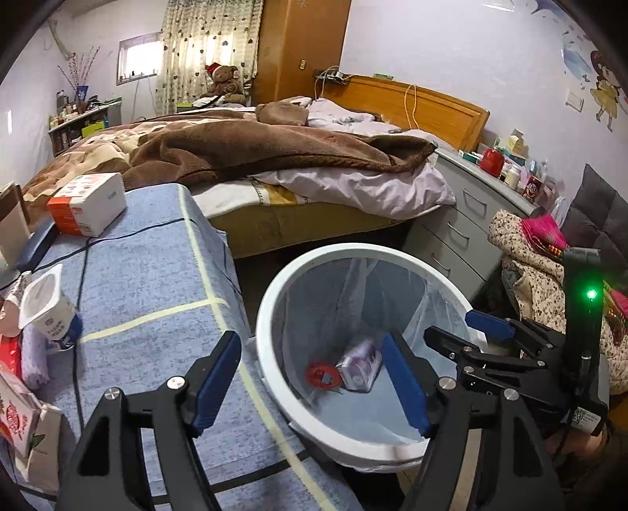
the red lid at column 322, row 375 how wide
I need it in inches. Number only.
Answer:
1.9
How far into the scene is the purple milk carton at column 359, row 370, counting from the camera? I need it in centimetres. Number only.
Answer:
30.4
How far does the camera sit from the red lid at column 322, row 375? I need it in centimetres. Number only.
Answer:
31.3
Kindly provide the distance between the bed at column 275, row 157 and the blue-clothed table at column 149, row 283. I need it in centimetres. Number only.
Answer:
49.4
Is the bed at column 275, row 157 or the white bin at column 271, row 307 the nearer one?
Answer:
white bin
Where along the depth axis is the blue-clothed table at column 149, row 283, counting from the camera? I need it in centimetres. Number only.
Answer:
21.1
